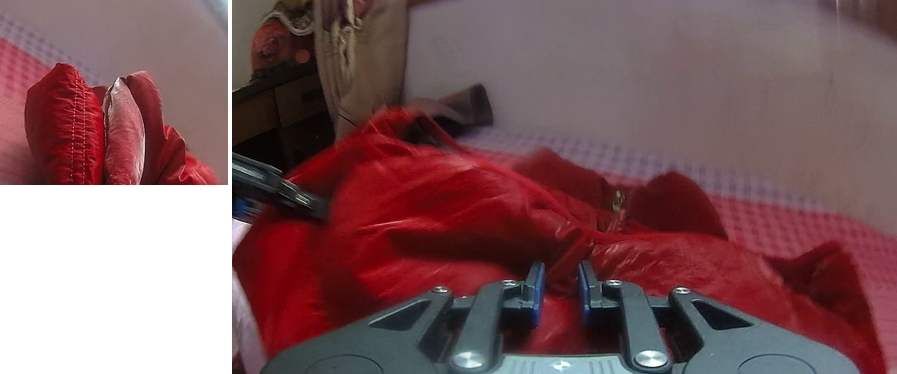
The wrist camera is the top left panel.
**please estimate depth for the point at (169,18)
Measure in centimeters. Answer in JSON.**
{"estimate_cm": 57.6}

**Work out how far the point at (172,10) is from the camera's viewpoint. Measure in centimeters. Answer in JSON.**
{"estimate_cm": 56.8}

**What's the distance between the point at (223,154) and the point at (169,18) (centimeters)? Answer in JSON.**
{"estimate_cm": 50.6}

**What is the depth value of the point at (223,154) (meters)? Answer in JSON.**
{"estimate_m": 0.806}

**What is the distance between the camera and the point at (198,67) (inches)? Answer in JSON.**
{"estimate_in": 25.3}

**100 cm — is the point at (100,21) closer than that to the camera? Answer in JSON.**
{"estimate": true}

